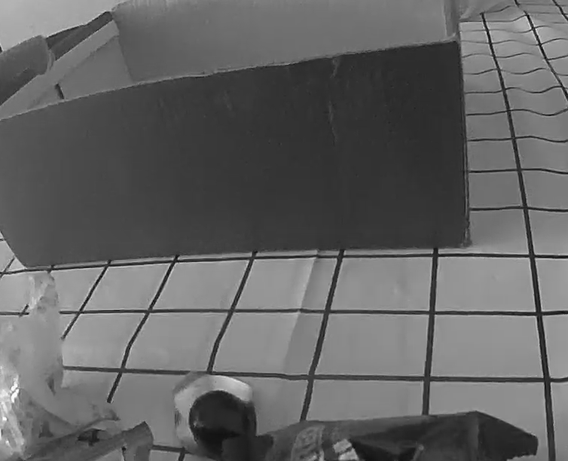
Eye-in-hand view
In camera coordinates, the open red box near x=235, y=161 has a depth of 25.6 centimetres.
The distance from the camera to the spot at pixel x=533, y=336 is 21.3 centimetres.
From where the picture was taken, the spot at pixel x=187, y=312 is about 27.4 centimetres away.
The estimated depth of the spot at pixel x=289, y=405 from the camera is 21.6 centimetres.
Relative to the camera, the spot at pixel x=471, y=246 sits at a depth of 26.4 centimetres.
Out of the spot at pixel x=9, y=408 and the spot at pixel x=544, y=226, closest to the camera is the spot at pixel x=9, y=408.
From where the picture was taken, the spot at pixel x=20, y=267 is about 35.2 centimetres away.
